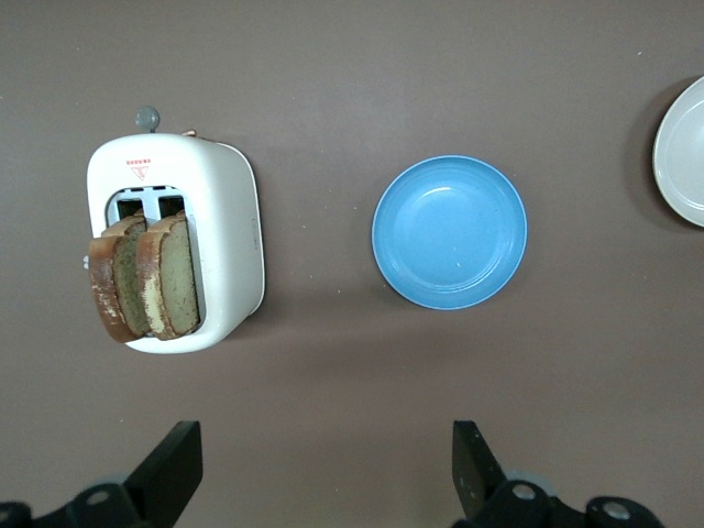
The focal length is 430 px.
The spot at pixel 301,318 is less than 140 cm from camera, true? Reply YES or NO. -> YES
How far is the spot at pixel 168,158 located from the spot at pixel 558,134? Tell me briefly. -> Approximately 46.5 cm.
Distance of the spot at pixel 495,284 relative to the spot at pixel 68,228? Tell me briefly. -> approx 58.6 cm
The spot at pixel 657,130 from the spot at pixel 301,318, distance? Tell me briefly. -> Roughly 52.6 cm.
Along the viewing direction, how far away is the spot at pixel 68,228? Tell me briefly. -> Maybe 58.2 cm.
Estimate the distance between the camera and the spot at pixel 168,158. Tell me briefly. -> It's 40.3 cm away.
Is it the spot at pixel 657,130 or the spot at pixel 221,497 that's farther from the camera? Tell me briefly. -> I think the spot at pixel 221,497.
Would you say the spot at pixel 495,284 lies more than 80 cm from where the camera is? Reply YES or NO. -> NO
